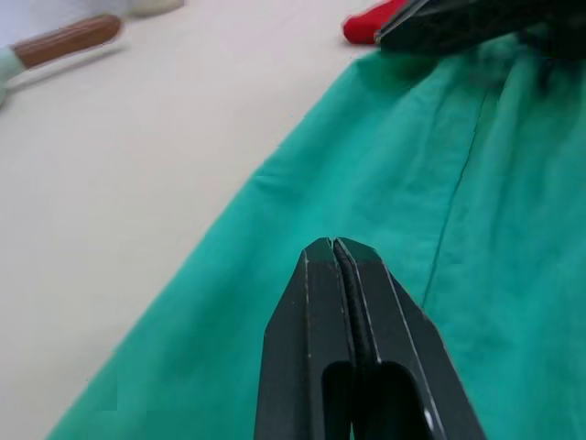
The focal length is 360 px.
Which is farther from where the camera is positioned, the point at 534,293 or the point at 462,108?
the point at 462,108

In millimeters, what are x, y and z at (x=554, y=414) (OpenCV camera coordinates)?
(58, 44, 79)

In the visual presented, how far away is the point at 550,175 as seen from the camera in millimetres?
123

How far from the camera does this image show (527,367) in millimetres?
85

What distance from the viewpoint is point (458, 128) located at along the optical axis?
14.6cm

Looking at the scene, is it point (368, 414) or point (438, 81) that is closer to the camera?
point (368, 414)

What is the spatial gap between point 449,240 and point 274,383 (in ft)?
0.255

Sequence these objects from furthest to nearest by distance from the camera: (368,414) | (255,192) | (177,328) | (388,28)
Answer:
(388,28) > (255,192) > (177,328) > (368,414)

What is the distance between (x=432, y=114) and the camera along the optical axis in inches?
5.87

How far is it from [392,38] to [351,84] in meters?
0.033

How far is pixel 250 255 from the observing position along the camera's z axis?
0.357ft

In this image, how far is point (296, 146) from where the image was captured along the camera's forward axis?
0.140 meters

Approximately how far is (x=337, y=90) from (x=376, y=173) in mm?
56

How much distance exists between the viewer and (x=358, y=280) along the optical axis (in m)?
0.069

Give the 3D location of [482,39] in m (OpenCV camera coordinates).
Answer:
(0.087, -0.082, 0.164)

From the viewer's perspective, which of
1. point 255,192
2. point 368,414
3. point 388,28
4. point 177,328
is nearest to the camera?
point 368,414

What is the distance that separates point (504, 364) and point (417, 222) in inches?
1.88

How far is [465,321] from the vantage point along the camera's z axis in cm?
9.4

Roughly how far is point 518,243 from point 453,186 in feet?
0.094

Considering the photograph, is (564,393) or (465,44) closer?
(564,393)

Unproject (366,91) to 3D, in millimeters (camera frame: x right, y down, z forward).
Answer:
(34, -59, 168)

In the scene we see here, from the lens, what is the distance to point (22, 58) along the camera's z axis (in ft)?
1.148
